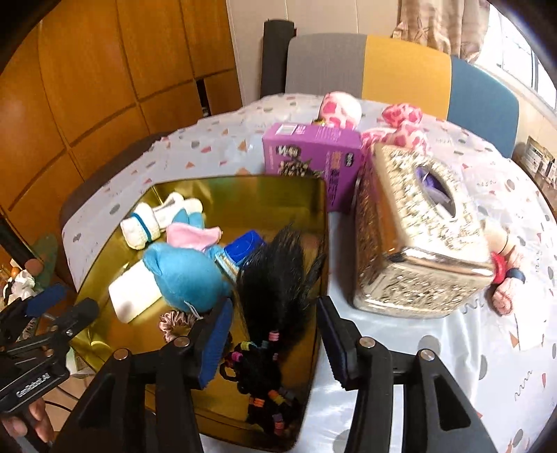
<question>please estimate depth for the point at (343, 144)
(Unit: centimetres) Answer in JSON.</question>
<answer>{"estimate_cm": 21.0}</answer>
<question>If I drew a straight line from the point at (274, 121) to the point at (385, 175), how long would it be, in centimetres? Answer in JSON.</question>
<answer>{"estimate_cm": 45.3}</answer>
<question>Guess how far the point at (385, 175) is from the lens. (Unit: centimetres) Answer in JSON.</question>
<answer>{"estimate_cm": 16.6}</answer>
